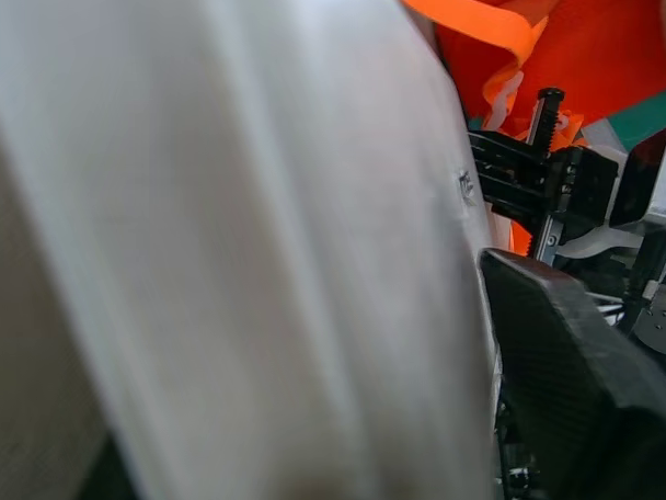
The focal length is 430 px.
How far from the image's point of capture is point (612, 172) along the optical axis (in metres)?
0.195

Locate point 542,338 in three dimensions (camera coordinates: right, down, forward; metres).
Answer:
(0.033, 0.014, 0.066)

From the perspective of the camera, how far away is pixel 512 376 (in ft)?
0.237

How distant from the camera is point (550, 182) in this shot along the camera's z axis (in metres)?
0.211

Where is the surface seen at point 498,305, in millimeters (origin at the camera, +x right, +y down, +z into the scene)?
(31, 10, 79)

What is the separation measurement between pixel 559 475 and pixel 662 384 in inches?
0.77

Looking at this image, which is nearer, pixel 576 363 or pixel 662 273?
pixel 576 363

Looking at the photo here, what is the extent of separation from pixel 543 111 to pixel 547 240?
0.091 meters

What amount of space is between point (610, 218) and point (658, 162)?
35 mm

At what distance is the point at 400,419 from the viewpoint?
66 millimetres

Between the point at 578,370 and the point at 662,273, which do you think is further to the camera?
the point at 662,273

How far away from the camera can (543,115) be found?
0.811ft

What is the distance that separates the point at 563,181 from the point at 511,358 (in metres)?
0.157

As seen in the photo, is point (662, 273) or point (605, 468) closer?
point (605, 468)

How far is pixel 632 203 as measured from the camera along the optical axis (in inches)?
7.00

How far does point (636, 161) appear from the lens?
0.595 feet

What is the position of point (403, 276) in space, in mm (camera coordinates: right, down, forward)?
(12, 5, 75)

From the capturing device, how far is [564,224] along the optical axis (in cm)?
20.5

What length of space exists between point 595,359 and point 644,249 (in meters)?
0.159

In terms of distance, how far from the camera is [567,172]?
200mm
